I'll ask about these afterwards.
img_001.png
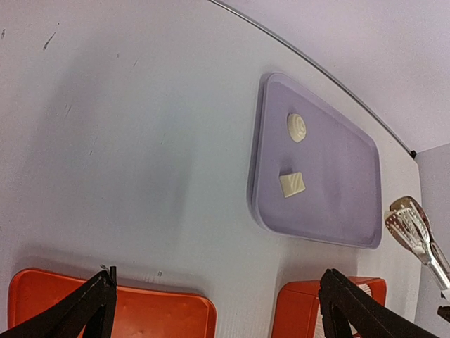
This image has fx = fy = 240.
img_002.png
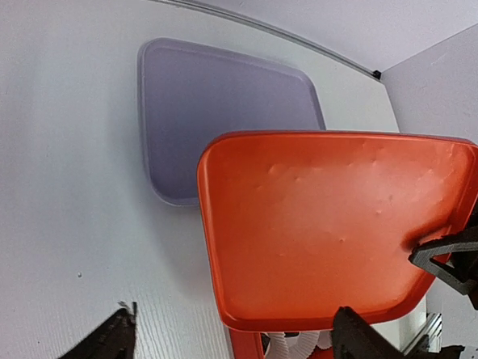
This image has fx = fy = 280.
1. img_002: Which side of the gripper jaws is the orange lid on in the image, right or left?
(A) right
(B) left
A
